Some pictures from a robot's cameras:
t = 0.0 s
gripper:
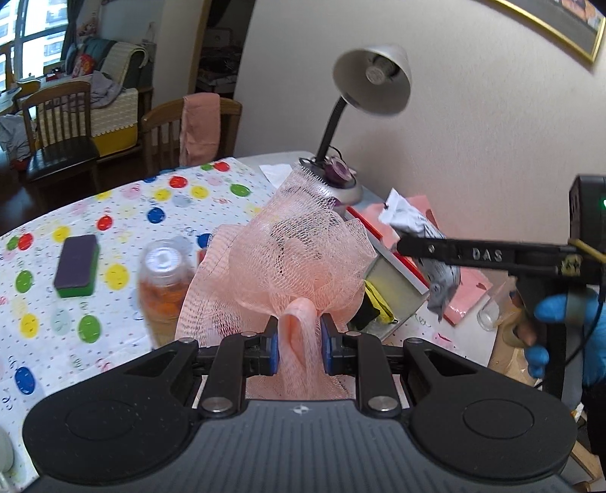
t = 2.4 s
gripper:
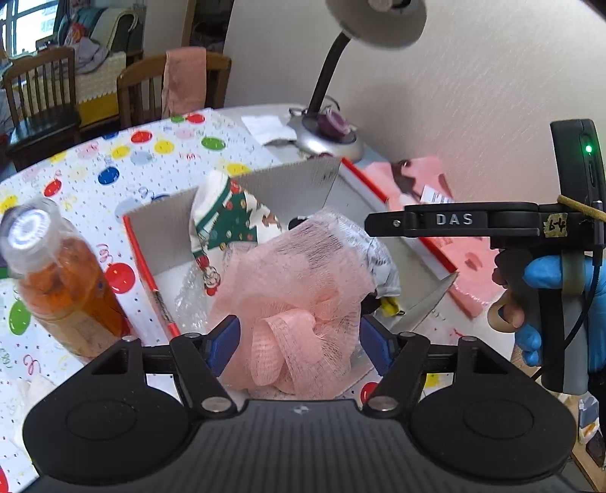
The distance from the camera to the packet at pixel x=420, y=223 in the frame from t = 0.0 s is 23 cm.
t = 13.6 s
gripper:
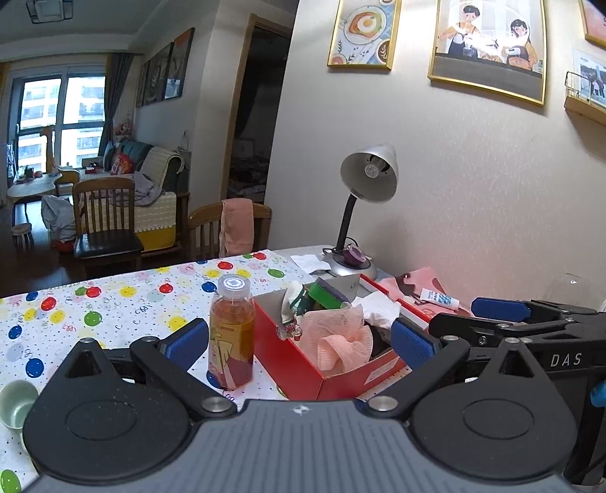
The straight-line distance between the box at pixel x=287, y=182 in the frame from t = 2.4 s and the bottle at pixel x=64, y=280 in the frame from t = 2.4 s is 27 cm.
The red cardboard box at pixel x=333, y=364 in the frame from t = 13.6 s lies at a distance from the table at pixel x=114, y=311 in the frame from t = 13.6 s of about 46 cm.
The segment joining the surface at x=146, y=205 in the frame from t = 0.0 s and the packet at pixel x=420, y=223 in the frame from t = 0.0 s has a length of 51 cm.
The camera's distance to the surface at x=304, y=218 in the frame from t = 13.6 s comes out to 124 cm.
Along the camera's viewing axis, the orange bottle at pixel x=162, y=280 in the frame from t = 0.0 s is 21 cm out.
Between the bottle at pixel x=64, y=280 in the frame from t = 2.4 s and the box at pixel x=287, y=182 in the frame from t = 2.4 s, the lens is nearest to the bottle.
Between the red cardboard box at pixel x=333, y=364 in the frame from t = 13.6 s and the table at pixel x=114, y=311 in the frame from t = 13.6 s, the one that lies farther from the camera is the table.
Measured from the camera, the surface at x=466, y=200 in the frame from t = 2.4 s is 58 cm away.
